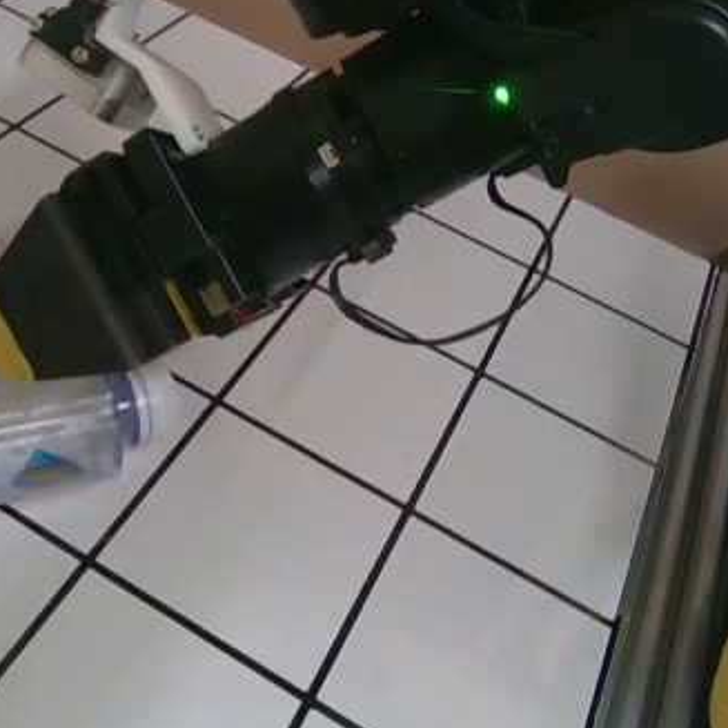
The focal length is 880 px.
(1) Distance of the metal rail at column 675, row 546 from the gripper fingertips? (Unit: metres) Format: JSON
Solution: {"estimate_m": 0.367}
